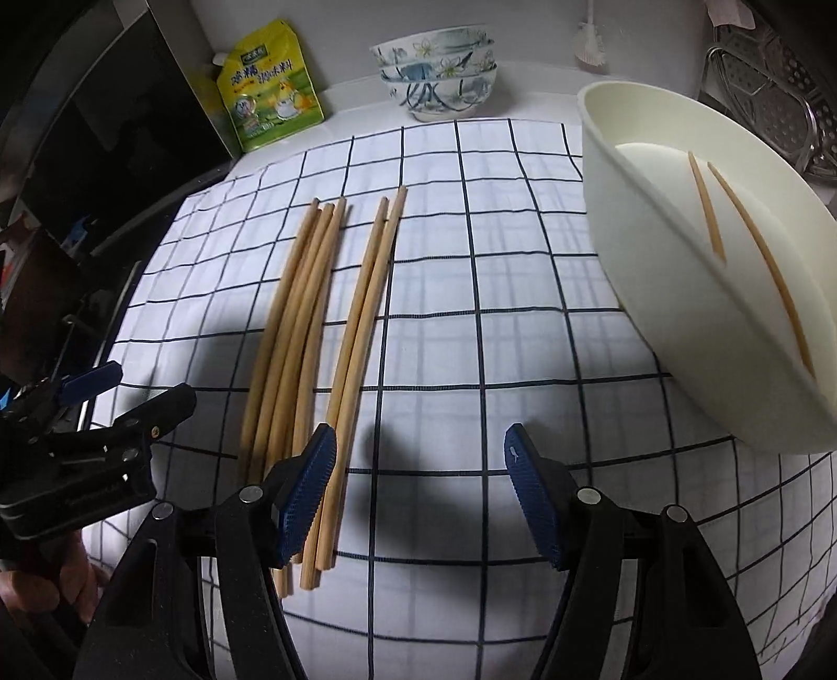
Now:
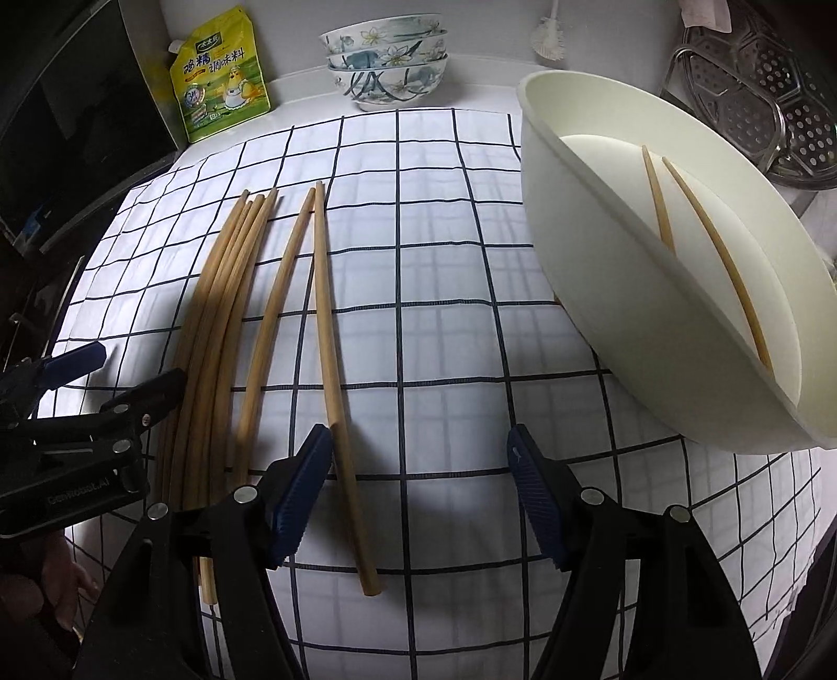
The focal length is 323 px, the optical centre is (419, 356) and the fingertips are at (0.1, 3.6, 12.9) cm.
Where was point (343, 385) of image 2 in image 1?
[427, 386]
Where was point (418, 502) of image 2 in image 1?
[495, 497]
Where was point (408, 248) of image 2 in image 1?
[482, 257]
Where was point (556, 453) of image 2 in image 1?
[624, 451]
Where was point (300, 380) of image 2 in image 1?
[385, 381]
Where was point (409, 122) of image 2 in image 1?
[468, 133]
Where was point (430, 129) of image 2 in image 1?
[489, 140]
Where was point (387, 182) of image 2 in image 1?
[455, 193]
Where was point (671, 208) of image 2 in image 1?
[720, 215]
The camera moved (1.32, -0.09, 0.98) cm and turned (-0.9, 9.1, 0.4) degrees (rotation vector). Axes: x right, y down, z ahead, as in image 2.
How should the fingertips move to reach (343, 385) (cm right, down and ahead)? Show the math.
Same point in image 1: (427, 386)
Lens distortion: small
With the camera's turn undone = (427, 386) rotated by (0.9, -9.1, -0.4) degrees = (376, 381)
Disparity in x = 376 - 343 = 33 px
Pixels from centre = 376 - 419 = -43 px
Depth = (focal length · move right - pixels from centre · move ahead) / disparity = (323 · 1.32 - (-43) · 0.98) / 33 = (426.36 - (-42.14)) / 33 = 468.5 / 33 = 14.2 cm
Right of the camera = (x - centre x) · depth / focal length = (343 - 419) · 14.2 / 323 = -3.3 cm
Down from the camera = (y - centre y) · depth / focal length = (385 - 356) · 14.2 / 323 = 1.3 cm
From the fingertips = (right, down, depth) - fingertips = (-3.3, 1.3, 14.2) - (0.1, 3.6, 12.9) = (-3.4, -2.3, 1.3) cm
Between the fingers? no
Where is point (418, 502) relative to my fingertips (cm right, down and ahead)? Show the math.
Same point in image 1: (495, 497)
Lens distortion: too large to triangulate
Depth ≈ 11.6 cm
Right of the camera ≈ 0.0 cm
Down from the camera ≈ 5.7 cm
From the fingertips = (right, down, depth) - fingertips = (0.0, 5.7, 11.6) - (0.1, 3.6, 12.9) = (-0.1, 2.1, -1.3) cm
Between the fingers? maybe
